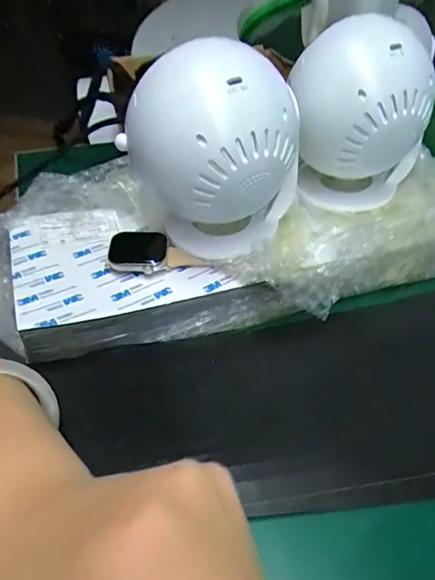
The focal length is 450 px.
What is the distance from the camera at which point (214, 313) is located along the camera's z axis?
320 mm

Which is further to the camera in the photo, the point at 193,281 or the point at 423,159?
the point at 423,159

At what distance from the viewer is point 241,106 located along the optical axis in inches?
10.08

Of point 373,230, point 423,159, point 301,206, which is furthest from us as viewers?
point 423,159

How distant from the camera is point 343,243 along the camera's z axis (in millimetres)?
319

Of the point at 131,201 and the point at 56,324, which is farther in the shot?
the point at 131,201

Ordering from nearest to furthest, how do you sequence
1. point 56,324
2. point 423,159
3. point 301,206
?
point 56,324
point 301,206
point 423,159

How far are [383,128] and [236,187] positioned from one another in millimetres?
113

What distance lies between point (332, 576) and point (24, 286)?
25.9 centimetres

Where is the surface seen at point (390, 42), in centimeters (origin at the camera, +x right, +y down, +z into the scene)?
(11.0, -15.6, 29.3)

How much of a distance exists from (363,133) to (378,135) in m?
0.01

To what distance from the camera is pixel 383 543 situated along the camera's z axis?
0.23 metres

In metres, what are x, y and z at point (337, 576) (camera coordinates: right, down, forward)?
(0.062, 0.150, 0.223)

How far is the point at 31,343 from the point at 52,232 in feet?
0.34

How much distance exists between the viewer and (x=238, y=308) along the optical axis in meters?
0.32

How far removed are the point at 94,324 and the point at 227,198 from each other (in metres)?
0.12

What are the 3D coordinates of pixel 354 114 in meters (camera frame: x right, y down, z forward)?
(0.091, -0.116, 0.307)

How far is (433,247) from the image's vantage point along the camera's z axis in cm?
34.4

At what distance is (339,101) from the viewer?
12.20 inches

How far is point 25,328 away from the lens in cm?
28.4

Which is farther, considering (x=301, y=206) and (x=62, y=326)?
(x=301, y=206)

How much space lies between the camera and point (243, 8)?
3.424 feet

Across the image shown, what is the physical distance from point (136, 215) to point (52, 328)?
120 millimetres
